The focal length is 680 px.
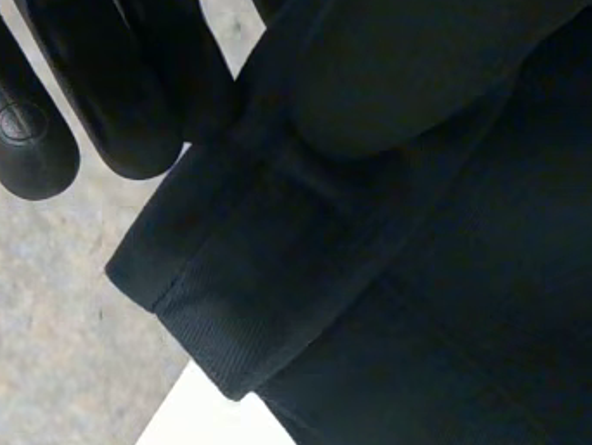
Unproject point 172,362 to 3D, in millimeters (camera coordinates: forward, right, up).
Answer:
(667, -122, -138)

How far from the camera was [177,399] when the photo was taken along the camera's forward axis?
0.644 metres

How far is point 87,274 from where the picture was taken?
630mm

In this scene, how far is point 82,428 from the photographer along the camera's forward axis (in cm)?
63.7

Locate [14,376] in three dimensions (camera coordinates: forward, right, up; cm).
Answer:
(60.9, -26.0, -14.3)

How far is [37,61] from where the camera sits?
0.603 m

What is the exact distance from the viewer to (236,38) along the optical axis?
67.2cm

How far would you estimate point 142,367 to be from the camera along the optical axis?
2.154 feet

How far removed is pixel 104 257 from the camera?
635 millimetres

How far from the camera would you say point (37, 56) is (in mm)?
601

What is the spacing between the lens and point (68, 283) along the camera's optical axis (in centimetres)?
62.3
